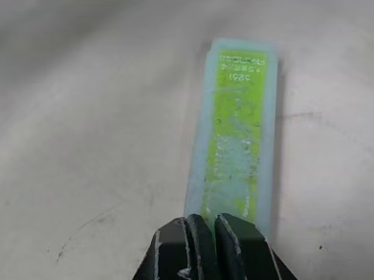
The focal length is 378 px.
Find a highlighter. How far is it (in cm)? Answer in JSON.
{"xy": [236, 134], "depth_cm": 11.7}
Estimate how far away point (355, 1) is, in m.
0.15
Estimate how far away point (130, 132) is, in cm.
12.7
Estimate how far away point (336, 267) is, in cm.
10.6
